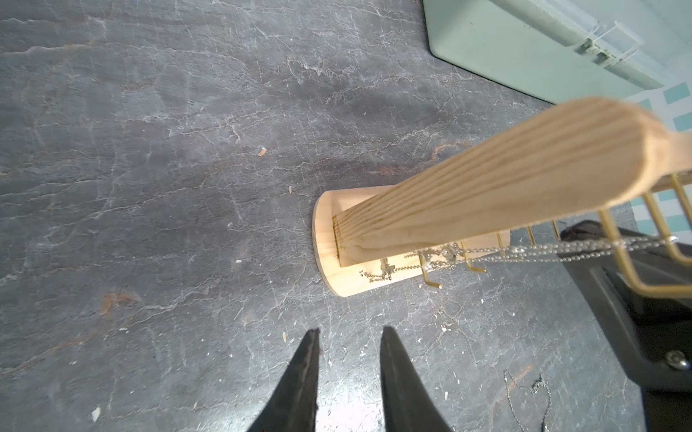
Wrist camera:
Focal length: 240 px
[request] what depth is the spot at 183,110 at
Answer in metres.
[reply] ~0.195 metres
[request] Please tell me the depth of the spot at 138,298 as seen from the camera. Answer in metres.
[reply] ~0.158 metres
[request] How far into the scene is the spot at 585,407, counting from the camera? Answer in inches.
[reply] ~11.9 inches
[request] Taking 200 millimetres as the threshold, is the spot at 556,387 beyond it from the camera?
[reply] Yes
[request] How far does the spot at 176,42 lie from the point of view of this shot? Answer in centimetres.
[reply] ~20.5 centimetres
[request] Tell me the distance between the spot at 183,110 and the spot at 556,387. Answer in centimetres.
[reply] ~48.1 centimetres
